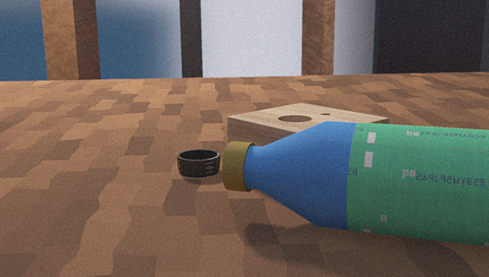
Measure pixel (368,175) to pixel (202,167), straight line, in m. 0.162 metres.
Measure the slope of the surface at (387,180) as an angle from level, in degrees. 72°.
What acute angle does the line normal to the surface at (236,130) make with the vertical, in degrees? 90°.
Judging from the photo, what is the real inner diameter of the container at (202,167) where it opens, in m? 0.029 metres.
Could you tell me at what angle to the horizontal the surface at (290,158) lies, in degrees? 60°.
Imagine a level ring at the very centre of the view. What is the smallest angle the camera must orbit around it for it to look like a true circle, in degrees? 76°.
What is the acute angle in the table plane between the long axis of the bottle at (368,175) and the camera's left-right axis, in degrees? 18°.
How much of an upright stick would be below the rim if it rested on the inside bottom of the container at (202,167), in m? 0.010 metres.
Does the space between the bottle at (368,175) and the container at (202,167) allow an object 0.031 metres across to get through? Yes.
